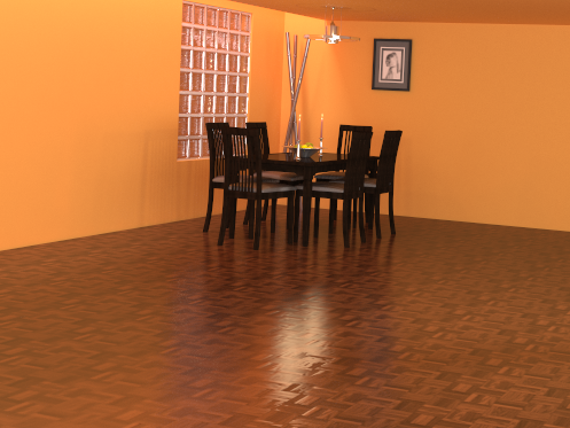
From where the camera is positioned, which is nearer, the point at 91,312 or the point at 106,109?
the point at 91,312

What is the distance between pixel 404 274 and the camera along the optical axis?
6.02 metres

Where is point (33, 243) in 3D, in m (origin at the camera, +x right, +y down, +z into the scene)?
(-1.58, 0.18, 6.72)

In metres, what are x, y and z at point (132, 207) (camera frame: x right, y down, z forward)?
(-1.10, -0.06, 7.60)

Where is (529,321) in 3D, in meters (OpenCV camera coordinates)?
(1.17, 0.52, 4.83)

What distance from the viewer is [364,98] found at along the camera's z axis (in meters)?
9.07

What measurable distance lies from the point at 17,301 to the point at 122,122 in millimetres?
2598

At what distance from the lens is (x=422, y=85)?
28.9ft

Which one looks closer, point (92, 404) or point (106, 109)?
point (92, 404)

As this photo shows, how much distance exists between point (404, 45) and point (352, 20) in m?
0.52

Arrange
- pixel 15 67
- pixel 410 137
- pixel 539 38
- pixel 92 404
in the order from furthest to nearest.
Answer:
pixel 410 137
pixel 539 38
pixel 15 67
pixel 92 404

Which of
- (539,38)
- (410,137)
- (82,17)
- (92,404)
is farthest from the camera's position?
(410,137)

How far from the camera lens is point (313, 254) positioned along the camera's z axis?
6695 mm

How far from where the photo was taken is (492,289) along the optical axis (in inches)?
222

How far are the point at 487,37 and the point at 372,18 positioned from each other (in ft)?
3.32

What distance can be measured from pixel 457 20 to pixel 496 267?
108 inches

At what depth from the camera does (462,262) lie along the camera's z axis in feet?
21.5

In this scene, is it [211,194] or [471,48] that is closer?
[211,194]

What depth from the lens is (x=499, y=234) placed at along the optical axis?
26.1 feet

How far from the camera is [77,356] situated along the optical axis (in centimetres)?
405

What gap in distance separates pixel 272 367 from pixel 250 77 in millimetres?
5300

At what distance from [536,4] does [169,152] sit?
3.03 meters

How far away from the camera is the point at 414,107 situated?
8855 mm
